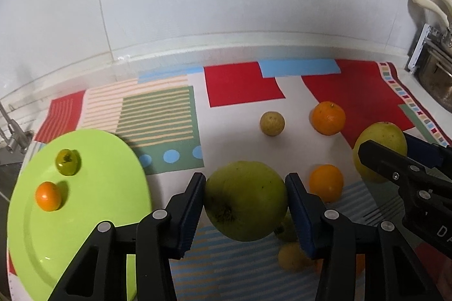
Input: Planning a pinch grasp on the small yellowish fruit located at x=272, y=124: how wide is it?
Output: Around 0.028 m
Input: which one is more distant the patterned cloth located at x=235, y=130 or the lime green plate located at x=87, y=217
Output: The patterned cloth
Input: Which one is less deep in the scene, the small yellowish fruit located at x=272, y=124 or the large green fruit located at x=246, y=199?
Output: The large green fruit
